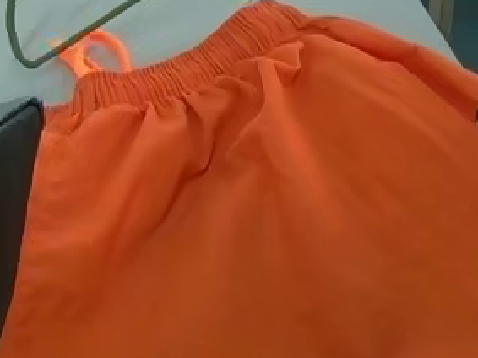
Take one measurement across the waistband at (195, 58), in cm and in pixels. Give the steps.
Actual size ≈ 12.6 cm
Endpoints: (65, 114), (301, 13)
Size in the image = √((301 - 65)² + (114 - 13)²) = 257 px
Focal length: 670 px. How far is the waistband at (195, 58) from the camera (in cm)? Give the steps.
Distance from the camera = focal length · actual size / size in the image = 670 · 12.6 / 257 = 32.8 cm
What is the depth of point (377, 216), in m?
0.254
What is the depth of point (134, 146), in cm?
29.6
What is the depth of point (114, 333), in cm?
25.0
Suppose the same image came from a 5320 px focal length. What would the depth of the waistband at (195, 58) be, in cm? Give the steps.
Distance from the camera = focal length · actual size / size in the image = 5320 · 12.6 / 257 = 260.8 cm
